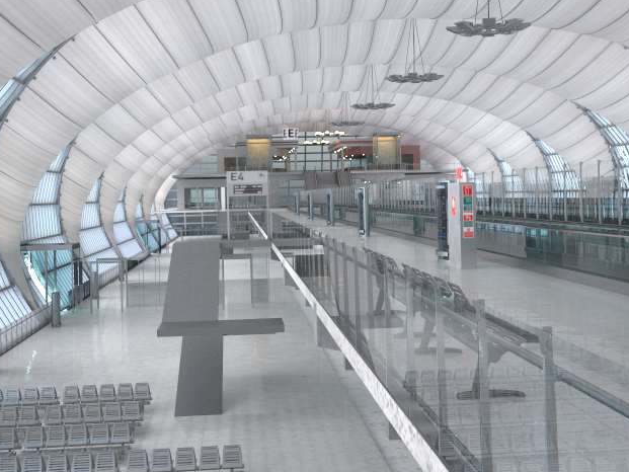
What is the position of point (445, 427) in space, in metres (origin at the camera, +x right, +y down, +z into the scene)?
(0.77, 1.13, 5.34)

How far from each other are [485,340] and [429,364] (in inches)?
53.5

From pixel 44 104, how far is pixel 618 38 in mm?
33123

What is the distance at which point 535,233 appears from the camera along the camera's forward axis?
58.7 ft

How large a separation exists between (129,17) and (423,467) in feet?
132

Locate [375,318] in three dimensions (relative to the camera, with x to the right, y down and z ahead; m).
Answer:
(0.54, 0.73, 7.97)

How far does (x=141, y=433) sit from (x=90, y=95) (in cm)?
2551

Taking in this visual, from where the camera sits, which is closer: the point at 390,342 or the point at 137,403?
the point at 390,342

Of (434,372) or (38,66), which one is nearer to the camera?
(434,372)

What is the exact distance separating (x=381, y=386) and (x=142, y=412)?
19826 millimetres

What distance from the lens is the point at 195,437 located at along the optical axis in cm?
2519

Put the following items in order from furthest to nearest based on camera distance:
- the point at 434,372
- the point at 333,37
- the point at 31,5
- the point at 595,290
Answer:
the point at 333,37, the point at 31,5, the point at 595,290, the point at 434,372

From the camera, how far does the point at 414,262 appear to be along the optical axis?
2080 cm

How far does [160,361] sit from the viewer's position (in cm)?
3701

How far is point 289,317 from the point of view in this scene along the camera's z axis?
49.1m

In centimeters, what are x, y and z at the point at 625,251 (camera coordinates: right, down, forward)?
(477, 24, 1372)

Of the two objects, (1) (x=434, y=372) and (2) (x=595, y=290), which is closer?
(1) (x=434, y=372)

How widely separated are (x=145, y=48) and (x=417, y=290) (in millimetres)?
41876

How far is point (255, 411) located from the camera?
2793 cm

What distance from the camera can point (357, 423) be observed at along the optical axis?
85.7 feet

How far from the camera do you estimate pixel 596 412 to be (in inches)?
120

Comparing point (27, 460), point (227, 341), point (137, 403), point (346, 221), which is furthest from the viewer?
point (346, 221)

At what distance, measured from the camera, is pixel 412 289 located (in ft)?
20.3
